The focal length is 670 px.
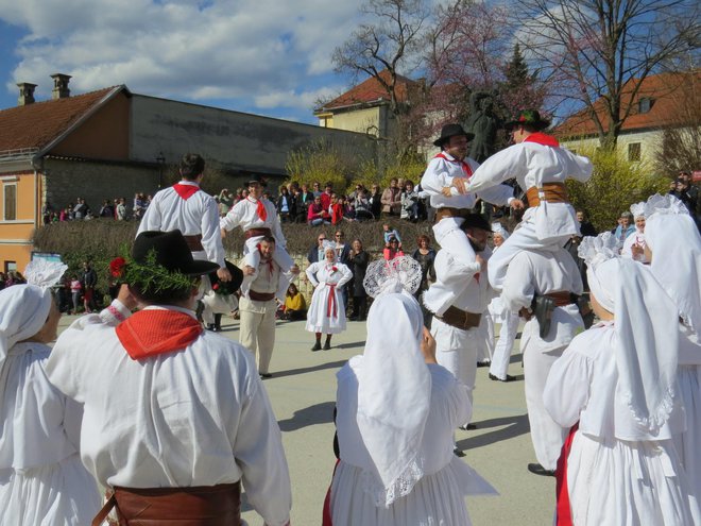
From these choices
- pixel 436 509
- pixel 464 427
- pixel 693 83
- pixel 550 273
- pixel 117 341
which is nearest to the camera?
pixel 117 341

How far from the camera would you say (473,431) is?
6.03m

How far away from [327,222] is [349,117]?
27203mm

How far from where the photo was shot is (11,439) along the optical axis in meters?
3.04

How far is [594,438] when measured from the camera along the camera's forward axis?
118 inches

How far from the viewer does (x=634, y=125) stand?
39.9 meters

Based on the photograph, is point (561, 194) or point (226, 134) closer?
point (561, 194)

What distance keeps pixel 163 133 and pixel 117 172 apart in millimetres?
3209

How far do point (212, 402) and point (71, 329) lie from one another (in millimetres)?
728

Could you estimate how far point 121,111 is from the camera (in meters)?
31.0

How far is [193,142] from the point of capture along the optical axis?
33250mm

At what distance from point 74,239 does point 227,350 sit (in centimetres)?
2335

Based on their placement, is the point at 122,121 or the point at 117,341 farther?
the point at 122,121

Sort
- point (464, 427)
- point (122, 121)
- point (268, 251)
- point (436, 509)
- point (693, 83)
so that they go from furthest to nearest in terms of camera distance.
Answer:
point (122, 121), point (693, 83), point (268, 251), point (464, 427), point (436, 509)

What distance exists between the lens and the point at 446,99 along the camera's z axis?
2483cm

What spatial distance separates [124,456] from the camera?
2.32 m

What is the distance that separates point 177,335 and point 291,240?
15.4 meters

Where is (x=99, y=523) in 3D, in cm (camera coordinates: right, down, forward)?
(-90, 93, 240)

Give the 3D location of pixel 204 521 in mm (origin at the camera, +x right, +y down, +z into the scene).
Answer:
(-501, 885, 2303)

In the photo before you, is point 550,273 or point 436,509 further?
point 550,273

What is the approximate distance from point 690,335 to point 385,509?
1656 millimetres

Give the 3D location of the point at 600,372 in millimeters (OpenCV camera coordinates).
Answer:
(1091, 477, 2932)

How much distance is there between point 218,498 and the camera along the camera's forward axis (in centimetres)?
235
